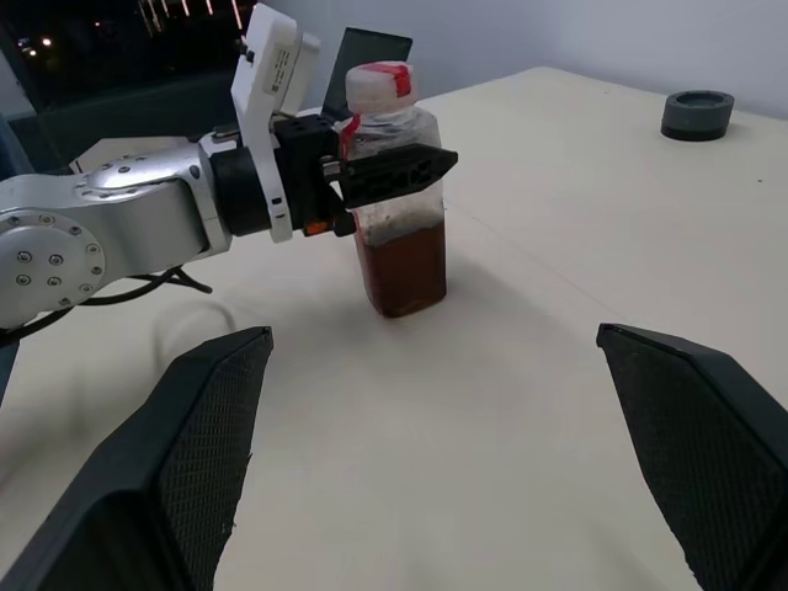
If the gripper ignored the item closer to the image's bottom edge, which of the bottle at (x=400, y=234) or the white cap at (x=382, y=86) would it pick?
The white cap
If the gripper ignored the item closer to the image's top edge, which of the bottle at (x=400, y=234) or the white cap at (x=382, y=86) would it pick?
The bottle
